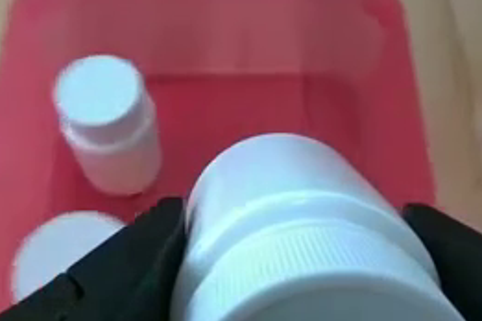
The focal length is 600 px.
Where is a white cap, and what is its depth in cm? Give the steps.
Location: (74, 233)
Edges: (11, 279), (100, 213)
Size in the image = sqrt((100 - 11)^2 + (279 - 213)^2) = 111 px
Physical size ≈ 3.9 cm
Distance = focal length * physical size / size in the image = 600 * 3.9 / 111 = 21.1 cm
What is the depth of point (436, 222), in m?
0.10
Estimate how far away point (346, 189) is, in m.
0.08
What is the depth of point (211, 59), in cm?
33.6
